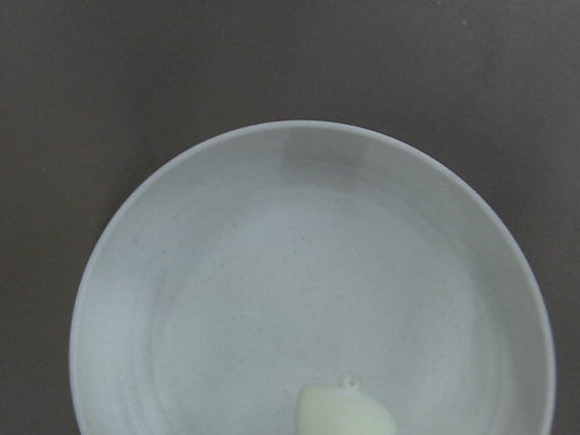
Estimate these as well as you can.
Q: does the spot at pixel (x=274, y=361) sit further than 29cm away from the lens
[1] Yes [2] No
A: [2]
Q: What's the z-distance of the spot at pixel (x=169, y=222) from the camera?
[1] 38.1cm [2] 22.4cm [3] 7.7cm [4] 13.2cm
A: [2]
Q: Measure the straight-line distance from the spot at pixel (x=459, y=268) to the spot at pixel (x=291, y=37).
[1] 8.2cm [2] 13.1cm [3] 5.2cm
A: [2]
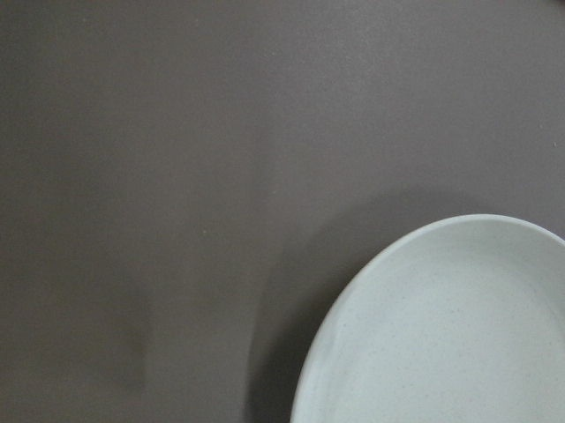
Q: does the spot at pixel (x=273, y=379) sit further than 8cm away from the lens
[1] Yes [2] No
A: [1]
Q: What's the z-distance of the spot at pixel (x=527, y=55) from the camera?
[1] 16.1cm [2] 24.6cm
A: [2]
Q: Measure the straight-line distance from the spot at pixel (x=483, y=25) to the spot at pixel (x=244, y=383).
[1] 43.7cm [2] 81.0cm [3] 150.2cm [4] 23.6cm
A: [4]
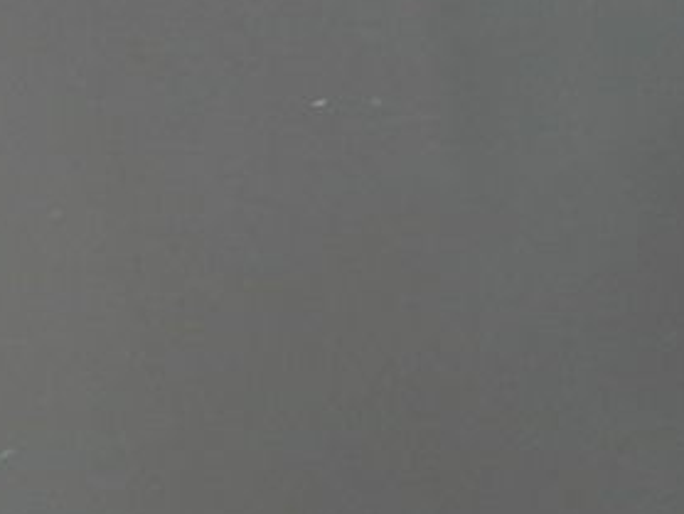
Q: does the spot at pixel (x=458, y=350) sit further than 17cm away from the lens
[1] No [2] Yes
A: [2]
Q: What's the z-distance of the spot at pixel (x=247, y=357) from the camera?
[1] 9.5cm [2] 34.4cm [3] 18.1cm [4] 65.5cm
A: [2]
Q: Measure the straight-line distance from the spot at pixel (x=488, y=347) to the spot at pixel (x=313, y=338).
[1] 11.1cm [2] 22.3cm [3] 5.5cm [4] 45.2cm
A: [3]
